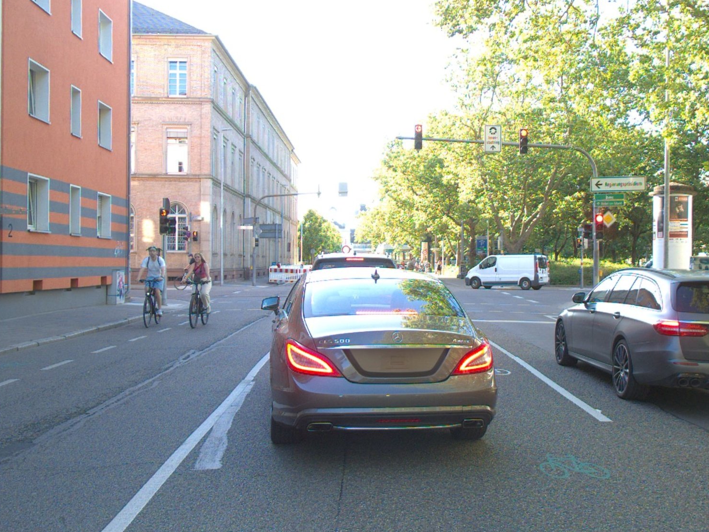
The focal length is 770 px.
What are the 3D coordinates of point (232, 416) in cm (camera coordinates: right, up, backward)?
(-121, -142, -775)

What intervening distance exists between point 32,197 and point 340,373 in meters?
17.4

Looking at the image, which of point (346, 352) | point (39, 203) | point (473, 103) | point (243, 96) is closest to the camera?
point (346, 352)

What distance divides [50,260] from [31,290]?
1354mm

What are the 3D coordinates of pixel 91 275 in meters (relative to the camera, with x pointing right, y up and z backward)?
(-8.03, -0.28, -23.95)

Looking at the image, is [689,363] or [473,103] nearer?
[689,363]

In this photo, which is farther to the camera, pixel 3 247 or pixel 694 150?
pixel 694 150

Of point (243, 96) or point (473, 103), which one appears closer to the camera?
point (473, 103)

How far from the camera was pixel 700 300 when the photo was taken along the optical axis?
7881 millimetres

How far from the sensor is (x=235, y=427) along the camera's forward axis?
724 cm

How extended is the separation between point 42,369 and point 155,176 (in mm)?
34255

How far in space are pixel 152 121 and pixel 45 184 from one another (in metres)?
24.7

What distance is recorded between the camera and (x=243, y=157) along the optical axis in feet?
184

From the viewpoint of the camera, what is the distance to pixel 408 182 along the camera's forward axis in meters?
71.0

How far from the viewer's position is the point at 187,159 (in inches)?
1759

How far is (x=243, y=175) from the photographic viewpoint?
56.1 meters

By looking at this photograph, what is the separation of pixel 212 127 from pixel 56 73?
2381cm

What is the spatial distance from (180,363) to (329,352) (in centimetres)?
683

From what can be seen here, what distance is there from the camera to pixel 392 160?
7034 cm

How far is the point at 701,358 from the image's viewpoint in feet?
25.4

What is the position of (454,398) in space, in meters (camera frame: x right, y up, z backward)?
(0.74, -0.93, -5.69)

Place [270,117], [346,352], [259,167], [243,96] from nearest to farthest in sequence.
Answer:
1. [346,352]
2. [243,96]
3. [259,167]
4. [270,117]

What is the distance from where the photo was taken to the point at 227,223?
50.1 metres
